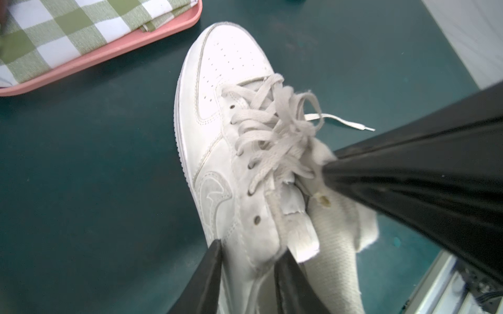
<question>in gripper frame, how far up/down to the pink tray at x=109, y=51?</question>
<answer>Up by 94 mm.</answer>
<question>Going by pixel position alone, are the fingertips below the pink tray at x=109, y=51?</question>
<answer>Yep.</answer>
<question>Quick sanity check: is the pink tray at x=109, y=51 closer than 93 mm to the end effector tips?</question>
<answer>Nope.</answer>
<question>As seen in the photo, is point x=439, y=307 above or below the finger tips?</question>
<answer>Below.</answer>
